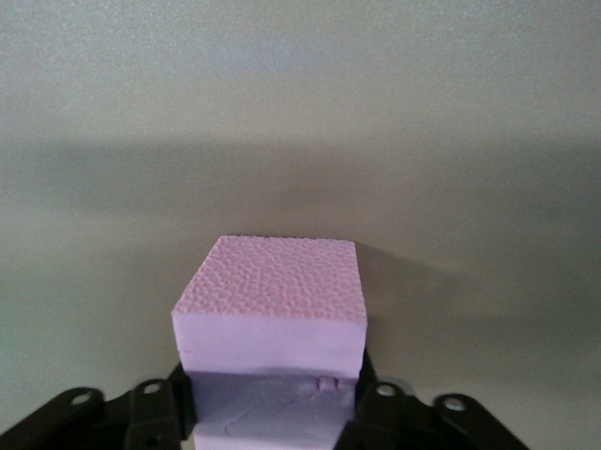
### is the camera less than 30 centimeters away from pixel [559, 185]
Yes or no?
yes

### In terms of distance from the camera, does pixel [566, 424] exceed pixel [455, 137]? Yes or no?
yes

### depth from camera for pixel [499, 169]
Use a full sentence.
Seen from the camera, pixel [499, 169] lies at a depth of 14.1 centimeters.

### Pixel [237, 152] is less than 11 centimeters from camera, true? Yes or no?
no

